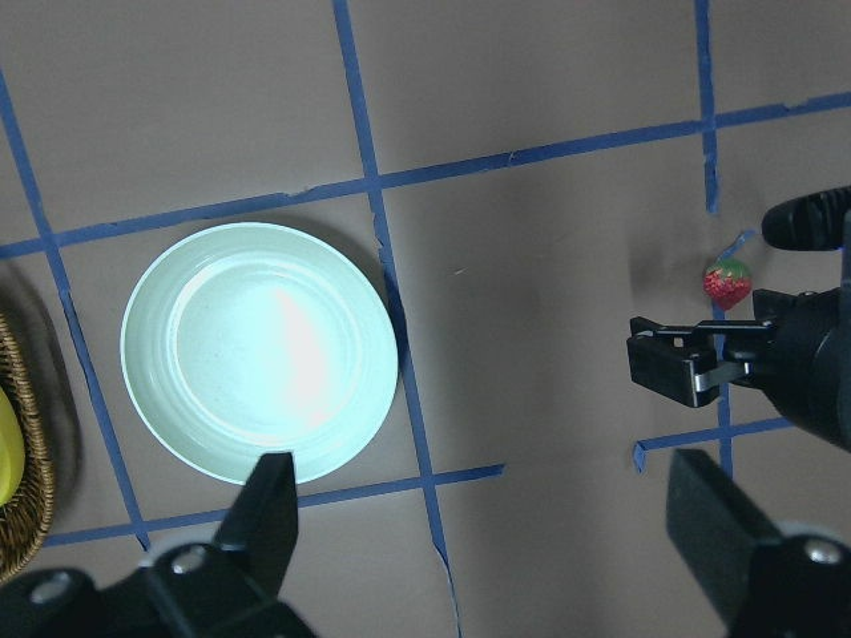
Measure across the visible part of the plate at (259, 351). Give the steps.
True span: about 19.8 cm
Opposite edges: (120, 353), (398, 353)
Span in pixels = 398 - 120 = 278 px
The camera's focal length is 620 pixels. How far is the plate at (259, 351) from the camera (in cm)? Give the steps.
Distance from the camera = focal length * true span / span in pixels = 620 * 19.8 / 278 = 44.2 cm
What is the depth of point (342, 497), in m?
0.50
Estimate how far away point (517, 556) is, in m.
0.52
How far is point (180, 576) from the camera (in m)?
0.10
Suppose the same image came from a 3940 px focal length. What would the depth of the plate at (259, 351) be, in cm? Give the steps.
Distance from the camera = focal length * true span / span in pixels = 3940 * 19.8 / 278 = 280.6 cm
